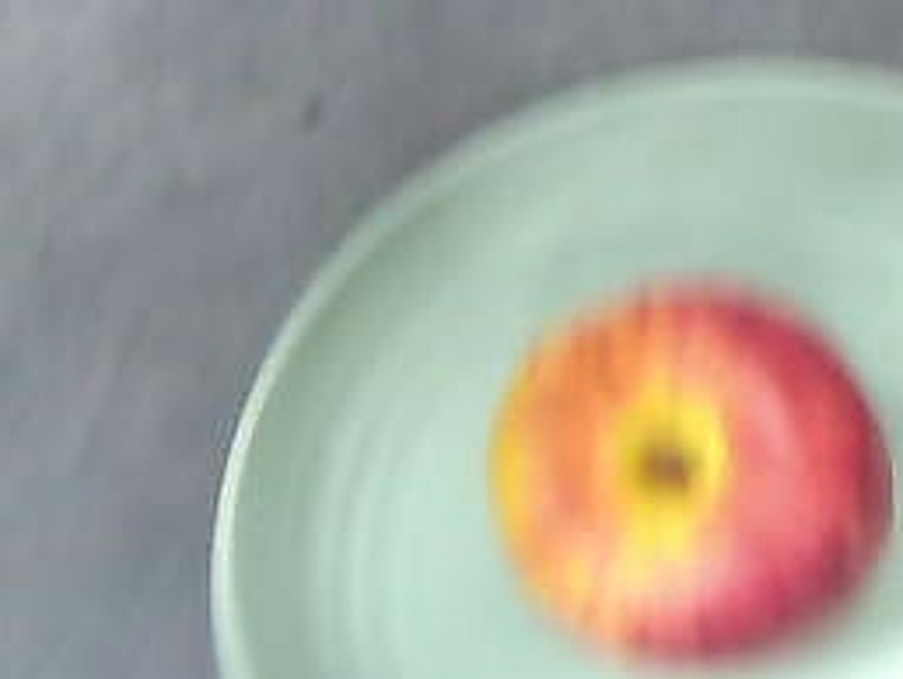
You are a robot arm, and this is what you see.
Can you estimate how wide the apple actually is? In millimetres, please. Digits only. 69
